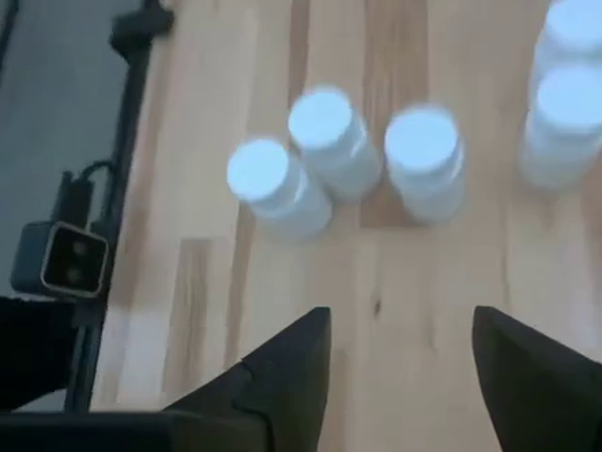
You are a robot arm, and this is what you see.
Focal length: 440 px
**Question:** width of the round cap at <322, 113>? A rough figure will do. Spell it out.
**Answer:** three centimetres

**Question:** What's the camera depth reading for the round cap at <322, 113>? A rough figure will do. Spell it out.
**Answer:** twenty-three centimetres

